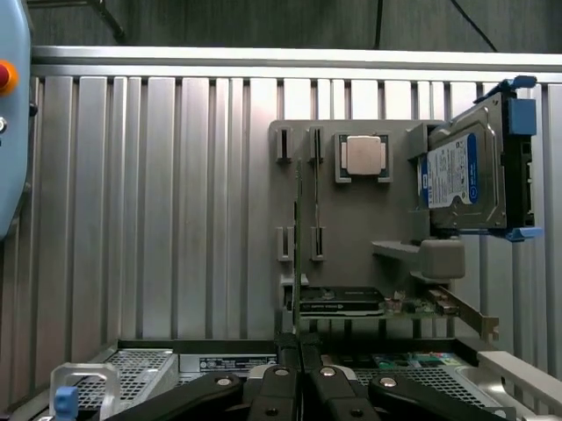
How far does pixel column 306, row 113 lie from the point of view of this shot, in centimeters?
40.4 cm

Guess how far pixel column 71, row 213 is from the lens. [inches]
15.5 in

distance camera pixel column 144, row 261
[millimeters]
394 mm

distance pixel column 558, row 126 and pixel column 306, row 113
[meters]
0.306 m

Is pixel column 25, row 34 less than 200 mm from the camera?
no

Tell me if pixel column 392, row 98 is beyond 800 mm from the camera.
no

